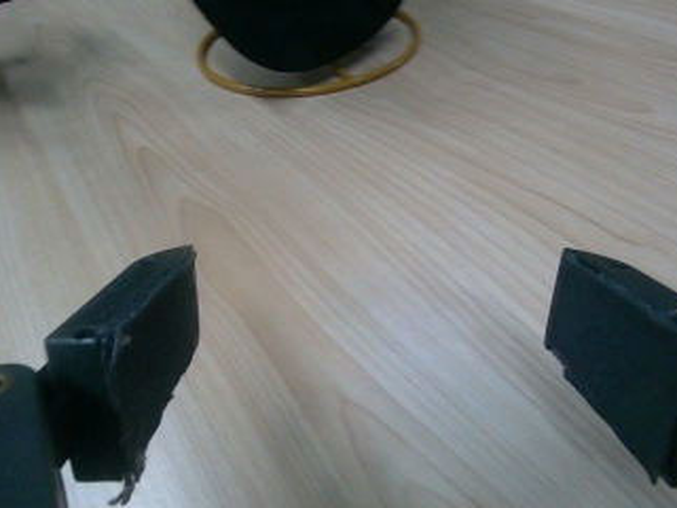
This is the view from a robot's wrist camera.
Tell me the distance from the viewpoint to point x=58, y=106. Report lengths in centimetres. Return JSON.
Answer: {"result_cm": 29.5}
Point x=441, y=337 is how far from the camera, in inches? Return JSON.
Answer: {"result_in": 6.3}
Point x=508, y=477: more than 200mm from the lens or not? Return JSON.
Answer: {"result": false}
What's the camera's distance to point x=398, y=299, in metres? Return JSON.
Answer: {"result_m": 0.172}
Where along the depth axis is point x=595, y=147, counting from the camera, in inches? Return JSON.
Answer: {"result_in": 8.9}
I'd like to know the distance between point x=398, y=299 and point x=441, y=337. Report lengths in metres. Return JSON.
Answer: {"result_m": 0.021}
